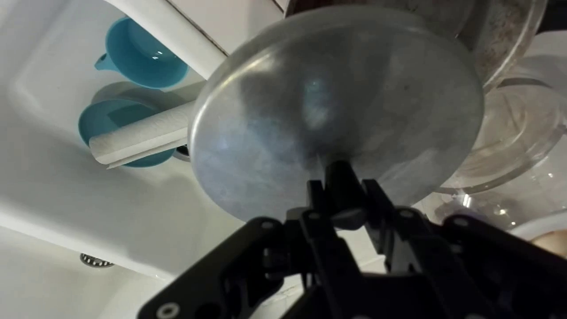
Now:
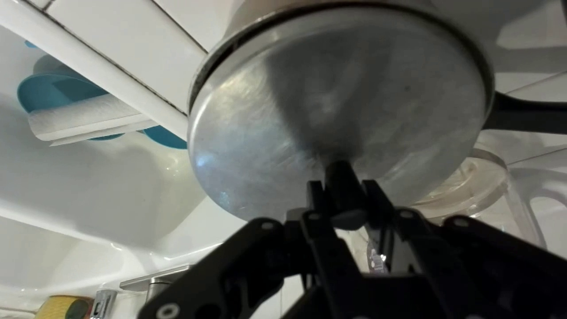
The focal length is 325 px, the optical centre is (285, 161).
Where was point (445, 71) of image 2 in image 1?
moved
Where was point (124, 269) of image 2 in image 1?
hidden
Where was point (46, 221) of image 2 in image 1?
[99, 247]
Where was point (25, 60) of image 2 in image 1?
[85, 93]
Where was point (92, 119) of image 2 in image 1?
[147, 137]
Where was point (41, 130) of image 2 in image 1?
[101, 152]
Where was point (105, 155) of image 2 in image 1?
[150, 185]
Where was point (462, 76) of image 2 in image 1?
moved
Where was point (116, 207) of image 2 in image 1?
[162, 234]
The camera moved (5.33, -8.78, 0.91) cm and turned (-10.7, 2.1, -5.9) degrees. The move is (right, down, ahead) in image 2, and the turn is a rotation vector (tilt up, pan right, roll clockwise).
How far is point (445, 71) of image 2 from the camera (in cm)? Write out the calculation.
In image 1: it moved, so can't triangulate
Depth ≈ 13.7 cm
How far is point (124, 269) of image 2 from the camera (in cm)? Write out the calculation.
In image 1: hidden, so can't triangulate
Depth ≈ 65.5 cm
